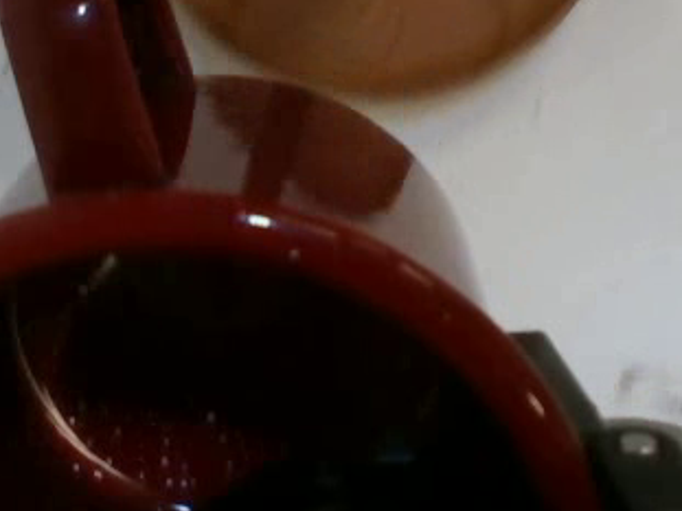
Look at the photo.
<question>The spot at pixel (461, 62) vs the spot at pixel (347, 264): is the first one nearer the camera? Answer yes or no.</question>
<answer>No</answer>
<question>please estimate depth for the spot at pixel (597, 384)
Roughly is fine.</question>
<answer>Around 39 cm</answer>
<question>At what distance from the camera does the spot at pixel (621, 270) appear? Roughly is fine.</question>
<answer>Around 39 cm</answer>
